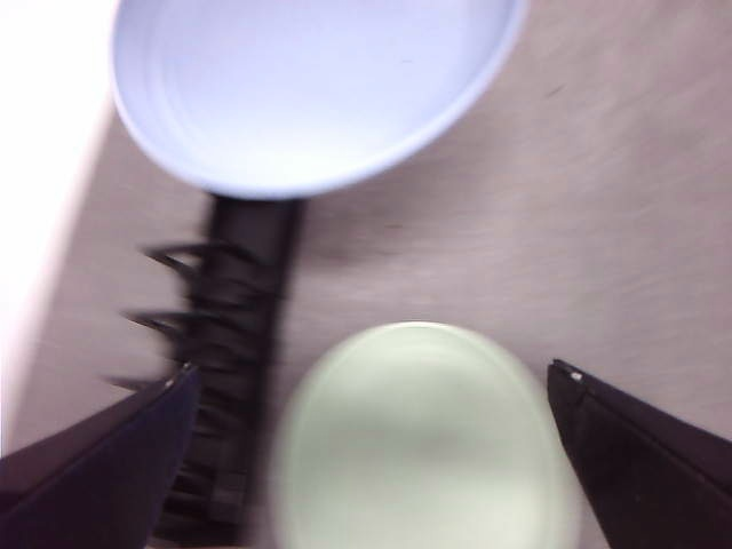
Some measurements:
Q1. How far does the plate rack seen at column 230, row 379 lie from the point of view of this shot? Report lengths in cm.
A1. 44.3 centimetres

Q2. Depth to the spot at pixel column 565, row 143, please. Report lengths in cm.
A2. 38.3 centimetres

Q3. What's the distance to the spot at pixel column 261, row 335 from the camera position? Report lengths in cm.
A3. 44.4 centimetres

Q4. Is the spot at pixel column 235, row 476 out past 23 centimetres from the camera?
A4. yep

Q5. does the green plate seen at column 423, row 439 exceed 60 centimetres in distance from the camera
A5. nope

